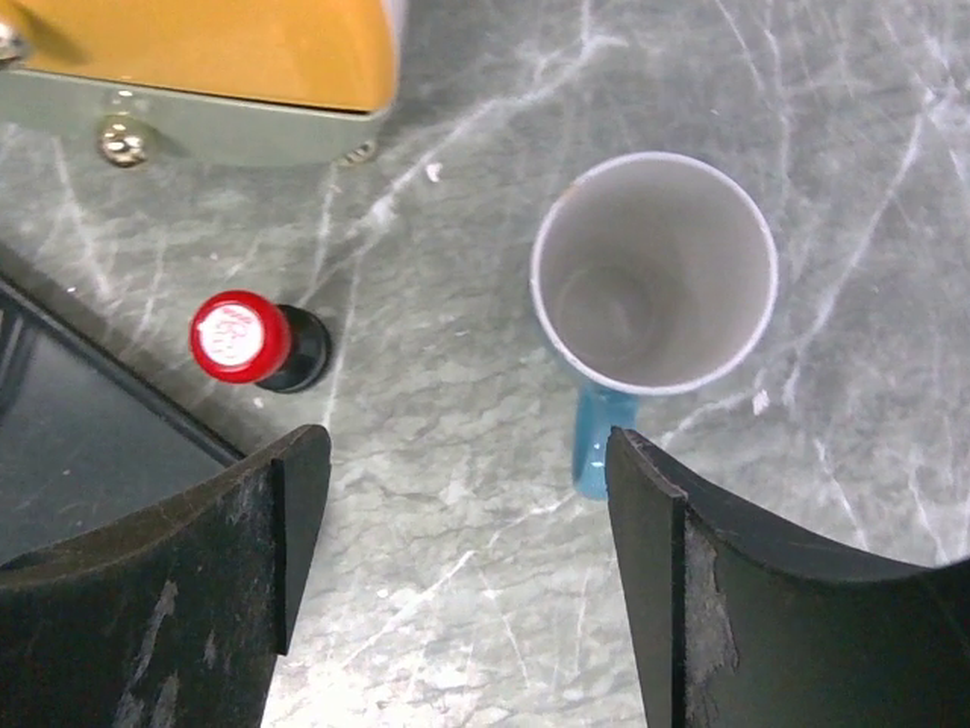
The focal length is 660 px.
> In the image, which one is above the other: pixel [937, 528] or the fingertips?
The fingertips appear above pixel [937, 528] in the image.
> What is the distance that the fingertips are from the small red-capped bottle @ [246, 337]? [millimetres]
roughly 129 mm
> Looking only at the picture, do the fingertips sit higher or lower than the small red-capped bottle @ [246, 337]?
The fingertips are lower in the picture.
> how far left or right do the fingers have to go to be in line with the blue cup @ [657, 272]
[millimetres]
About 82 mm right.
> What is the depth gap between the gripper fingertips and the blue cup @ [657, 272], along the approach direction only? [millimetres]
145 mm.
